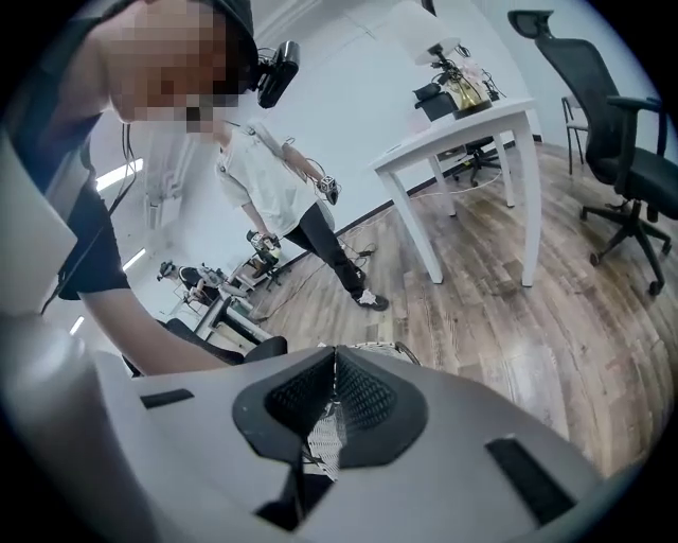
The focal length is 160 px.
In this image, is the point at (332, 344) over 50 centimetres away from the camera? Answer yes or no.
Yes
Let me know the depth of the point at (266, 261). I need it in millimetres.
3048 millimetres
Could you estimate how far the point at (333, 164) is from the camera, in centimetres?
209.1 centimetres
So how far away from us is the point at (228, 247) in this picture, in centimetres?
368.8 centimetres
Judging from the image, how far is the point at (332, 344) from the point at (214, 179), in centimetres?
371.6 centimetres
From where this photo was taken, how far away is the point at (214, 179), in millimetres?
2531 millimetres
